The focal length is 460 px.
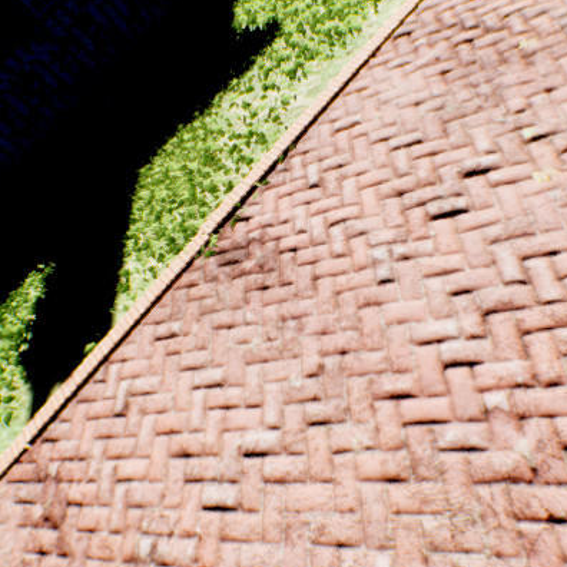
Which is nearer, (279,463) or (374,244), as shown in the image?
(279,463)

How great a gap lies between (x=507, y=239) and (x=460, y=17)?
9.00ft

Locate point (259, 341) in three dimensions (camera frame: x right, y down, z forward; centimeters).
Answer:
(-19, 45, 374)

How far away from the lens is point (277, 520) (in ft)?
9.93

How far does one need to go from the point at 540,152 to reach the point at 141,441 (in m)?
3.83

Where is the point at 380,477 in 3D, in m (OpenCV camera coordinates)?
(0.58, 1.14, 2.84)

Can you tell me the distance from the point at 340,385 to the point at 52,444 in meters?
2.80

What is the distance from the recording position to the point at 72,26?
22.4 feet

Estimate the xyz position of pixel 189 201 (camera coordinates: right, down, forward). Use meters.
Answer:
(-1.02, -0.92, 4.96)

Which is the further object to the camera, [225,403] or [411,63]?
[411,63]

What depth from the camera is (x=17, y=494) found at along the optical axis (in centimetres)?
424

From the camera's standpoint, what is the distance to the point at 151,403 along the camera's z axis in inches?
157

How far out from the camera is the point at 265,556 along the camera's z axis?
9.72ft

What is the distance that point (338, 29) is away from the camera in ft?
17.1

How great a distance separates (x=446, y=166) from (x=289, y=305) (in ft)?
5.60

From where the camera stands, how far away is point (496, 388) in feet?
8.96

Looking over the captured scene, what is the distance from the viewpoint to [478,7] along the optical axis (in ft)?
14.2

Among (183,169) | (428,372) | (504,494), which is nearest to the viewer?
(504,494)

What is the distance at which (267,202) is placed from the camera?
4.48m

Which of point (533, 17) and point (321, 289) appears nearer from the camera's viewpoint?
point (321, 289)

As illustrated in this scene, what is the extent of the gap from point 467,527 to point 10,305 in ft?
17.6

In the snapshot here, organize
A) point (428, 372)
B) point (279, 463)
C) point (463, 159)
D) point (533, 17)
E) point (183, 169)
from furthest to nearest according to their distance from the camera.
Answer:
point (183, 169), point (533, 17), point (463, 159), point (279, 463), point (428, 372)

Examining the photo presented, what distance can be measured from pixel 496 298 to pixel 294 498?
5.98 feet
